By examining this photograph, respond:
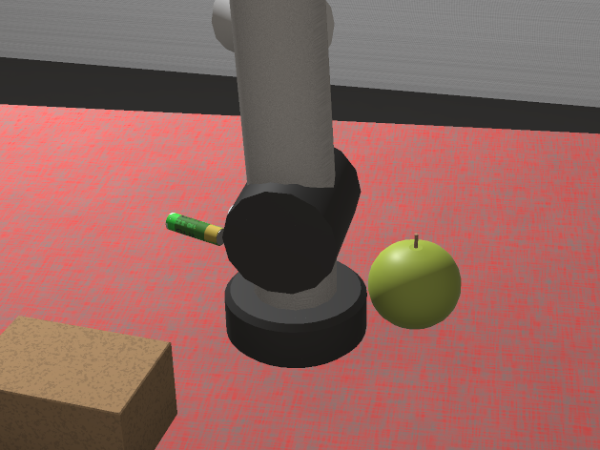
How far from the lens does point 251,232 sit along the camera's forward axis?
702 millimetres

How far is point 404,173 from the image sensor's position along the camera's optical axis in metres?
0.985

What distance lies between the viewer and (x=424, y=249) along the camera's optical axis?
75.9 centimetres

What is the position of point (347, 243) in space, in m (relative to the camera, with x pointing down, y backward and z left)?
(0.014, -0.881, -0.037)

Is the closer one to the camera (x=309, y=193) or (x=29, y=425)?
(x=29, y=425)

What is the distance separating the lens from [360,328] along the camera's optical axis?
29.65 inches

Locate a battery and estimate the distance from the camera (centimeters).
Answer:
[195,229], 88.2 centimeters

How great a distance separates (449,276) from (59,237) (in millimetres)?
324

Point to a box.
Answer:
[70, 400]

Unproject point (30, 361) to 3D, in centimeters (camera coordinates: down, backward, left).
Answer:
(8.0, -65.8, 15.7)

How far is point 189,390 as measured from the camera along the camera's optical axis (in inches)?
28.46

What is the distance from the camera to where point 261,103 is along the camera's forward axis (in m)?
0.672

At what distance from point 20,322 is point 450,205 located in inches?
15.21

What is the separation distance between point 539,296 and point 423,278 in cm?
11.3

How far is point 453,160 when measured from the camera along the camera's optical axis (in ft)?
3.294

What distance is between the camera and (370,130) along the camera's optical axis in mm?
1063

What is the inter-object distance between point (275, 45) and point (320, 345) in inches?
7.85
